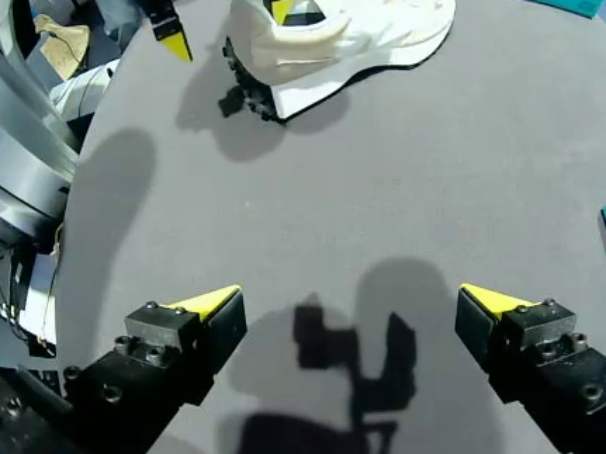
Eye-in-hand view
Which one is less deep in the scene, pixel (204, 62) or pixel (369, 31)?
Pixel (369, 31)
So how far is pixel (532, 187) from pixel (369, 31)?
213 mm
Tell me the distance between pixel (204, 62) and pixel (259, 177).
192 mm
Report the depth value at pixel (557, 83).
243 mm
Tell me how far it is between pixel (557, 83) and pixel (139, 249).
520 mm
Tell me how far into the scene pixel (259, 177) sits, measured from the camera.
260 mm
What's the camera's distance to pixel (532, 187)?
217 mm
